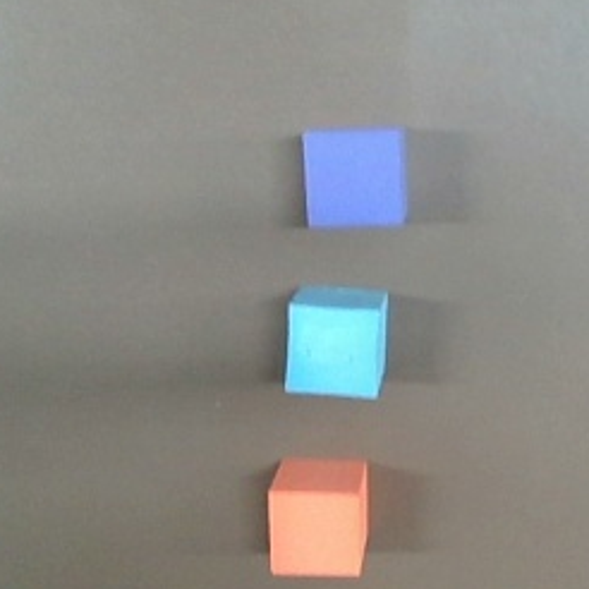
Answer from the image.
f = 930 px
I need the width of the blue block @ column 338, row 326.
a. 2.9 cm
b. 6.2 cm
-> b
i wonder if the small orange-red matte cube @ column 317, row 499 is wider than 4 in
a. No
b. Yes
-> a
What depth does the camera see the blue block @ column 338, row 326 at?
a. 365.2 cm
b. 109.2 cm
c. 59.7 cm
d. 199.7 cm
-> c
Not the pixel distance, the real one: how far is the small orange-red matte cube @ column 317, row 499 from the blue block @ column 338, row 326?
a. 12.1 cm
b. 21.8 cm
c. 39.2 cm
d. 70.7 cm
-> a
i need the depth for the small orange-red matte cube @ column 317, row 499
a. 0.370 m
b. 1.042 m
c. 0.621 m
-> c
